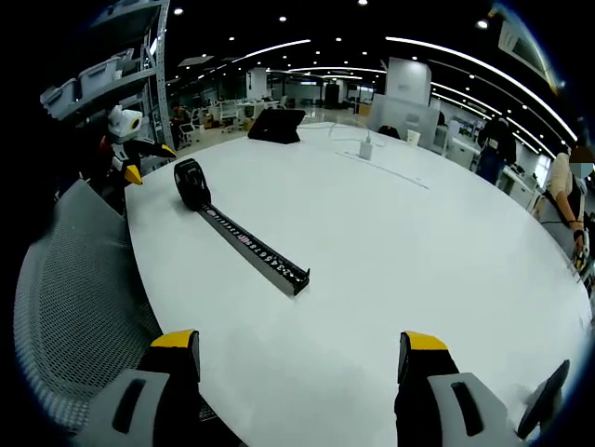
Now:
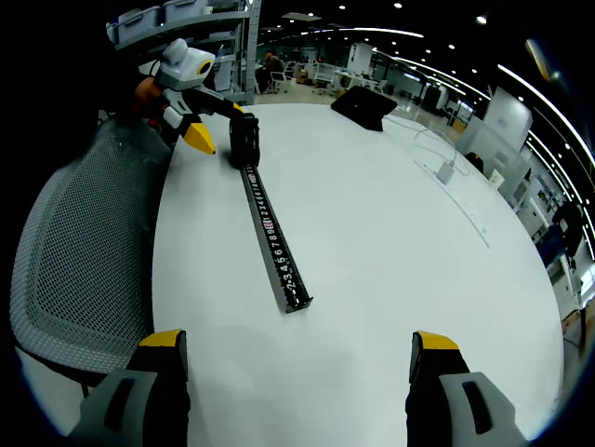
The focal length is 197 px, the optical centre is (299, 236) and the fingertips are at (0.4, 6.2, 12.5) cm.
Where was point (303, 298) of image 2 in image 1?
[302, 275]
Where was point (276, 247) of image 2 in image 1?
[259, 251]
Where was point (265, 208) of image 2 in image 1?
[234, 229]
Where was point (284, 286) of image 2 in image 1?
[282, 274]
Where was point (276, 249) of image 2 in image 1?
[260, 252]
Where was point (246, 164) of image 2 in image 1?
[201, 204]
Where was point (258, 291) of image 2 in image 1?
[257, 289]
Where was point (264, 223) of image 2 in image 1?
[240, 239]
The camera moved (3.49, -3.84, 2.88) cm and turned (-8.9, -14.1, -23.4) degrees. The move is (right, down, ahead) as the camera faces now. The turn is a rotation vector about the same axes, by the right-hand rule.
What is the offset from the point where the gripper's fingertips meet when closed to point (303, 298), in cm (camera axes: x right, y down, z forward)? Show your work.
Same point in image 1: (302, 275)
Lens distortion: small
With the camera's turn undone = (302, 275) rotated by (8.9, 14.1, 23.4) degrees = (340, 253)
Parallax in y = 253 - 298 = -45 px
Pixels from centre = 253 - 236 = 17 px
Depth = (focal length * move down - pixels from centre * move ahead) / parallax = (197 * (-3.84) - 17 * 2.88) / (-45) = (-756.48 - 48.96) / (-45) = -805.44 / (-45) = 17.9 cm
Right of the camera ~ 0.4 cm
Down from the camera ~ 5.9 cm
From the fingertips = (right, down, depth) - fingertips = (0.4, 5.9, 17.9) - (0.4, 6.2, 12.5) = (0.0, -0.3, 5.4) cm
Between the fingers? no
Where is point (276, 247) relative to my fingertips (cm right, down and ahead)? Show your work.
Same point in image 1: (259, 251)
Lens distortion: small
With the camera's turn undone = (259, 251) rotated by (8.9, 14.1, 23.4) degrees = (310, 214)
Parallax in x = 310 - 276 = 34 px
Pixels from centre = 310 - 299 = 11 px
Depth = (focal length * move right - pixels from centre * move ahead) / parallax = (197 * 3.49 - 11 * 2.88) / 34 = (687.53 - 31.68) / 34 = 655.85 / 34 = 19.3 cm
Right of the camera = (x - centre x) * depth / focal length = (276 - 299) * 19.3 / 197 = -2.3 cm
Down from the camera = (y - centre y) * depth / focal length = (247 - 236) * 19.3 / 197 = 1.1 cm
From the fingertips = (right, down, depth) - fingertips = (-2.3, 1.1, 19.3) - (0.4, 6.2, 12.5) = (-2.7, -5.1, 6.8) cm
Between the fingers? no
